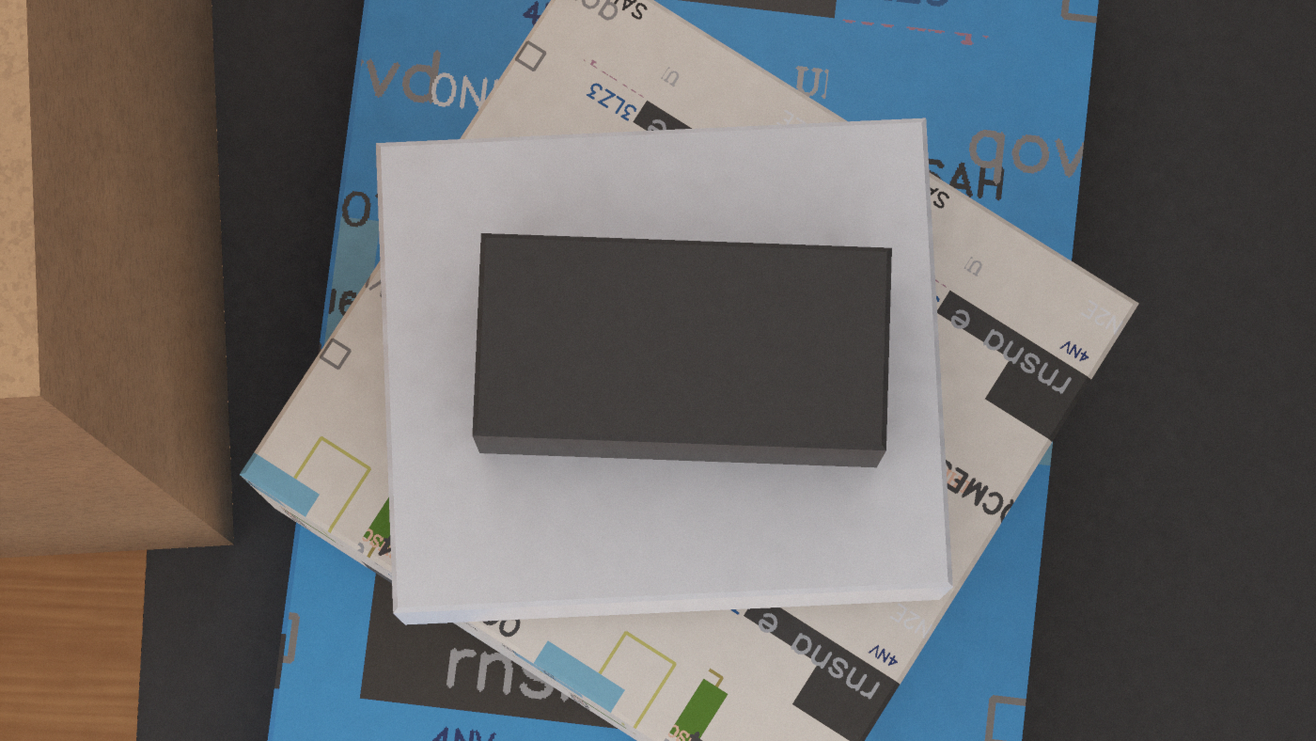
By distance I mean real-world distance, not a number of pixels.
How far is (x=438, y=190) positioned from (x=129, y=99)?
51mm

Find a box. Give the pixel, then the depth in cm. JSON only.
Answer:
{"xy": [682, 350], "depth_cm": 55.4}

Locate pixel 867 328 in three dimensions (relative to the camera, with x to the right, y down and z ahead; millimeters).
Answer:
(32, -6, 554)

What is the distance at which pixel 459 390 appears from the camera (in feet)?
1.898

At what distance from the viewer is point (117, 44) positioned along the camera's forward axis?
563mm

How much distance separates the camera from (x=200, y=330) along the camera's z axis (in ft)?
2.139

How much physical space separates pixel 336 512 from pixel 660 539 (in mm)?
61

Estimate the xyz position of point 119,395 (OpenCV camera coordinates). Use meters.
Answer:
(-0.080, 0.004, 0.543)

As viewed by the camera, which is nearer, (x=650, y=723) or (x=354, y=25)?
(x=650, y=723)

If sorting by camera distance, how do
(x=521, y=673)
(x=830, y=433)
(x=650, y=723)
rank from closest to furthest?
(x=830, y=433) → (x=650, y=723) → (x=521, y=673)

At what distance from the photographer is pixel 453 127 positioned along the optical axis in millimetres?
675

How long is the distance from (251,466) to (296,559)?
6.0cm

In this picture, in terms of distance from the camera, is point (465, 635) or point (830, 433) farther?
point (465, 635)

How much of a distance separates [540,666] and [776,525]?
0.052 metres

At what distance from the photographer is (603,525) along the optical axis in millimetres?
576

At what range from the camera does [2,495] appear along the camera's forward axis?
580 millimetres

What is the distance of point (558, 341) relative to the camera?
0.554 metres

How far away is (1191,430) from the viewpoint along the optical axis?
690 millimetres
